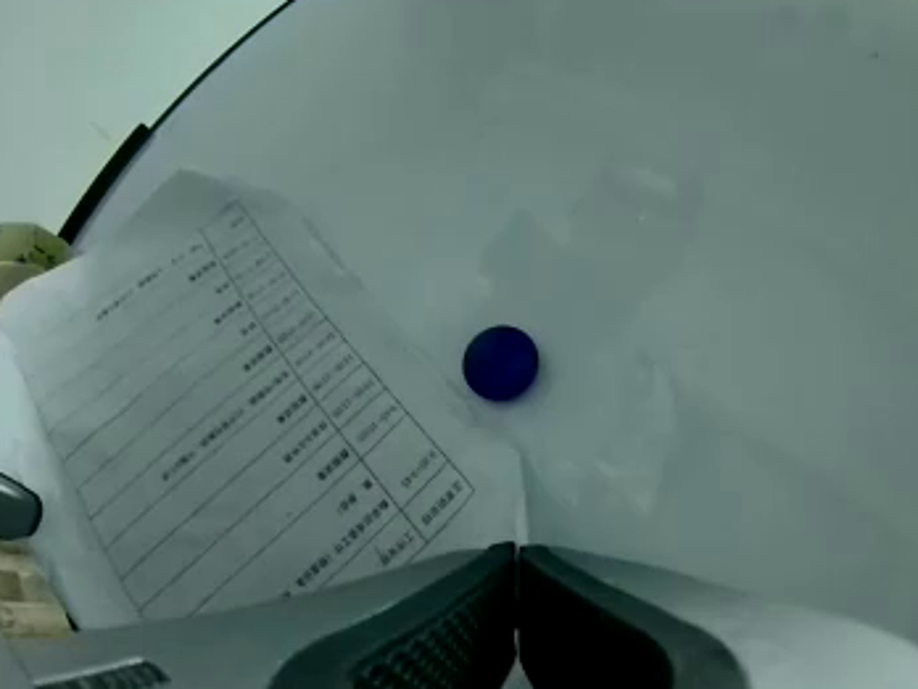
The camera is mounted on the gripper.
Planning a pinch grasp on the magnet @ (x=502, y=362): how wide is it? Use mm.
~32 mm
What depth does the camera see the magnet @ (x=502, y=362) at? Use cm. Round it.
~16 cm
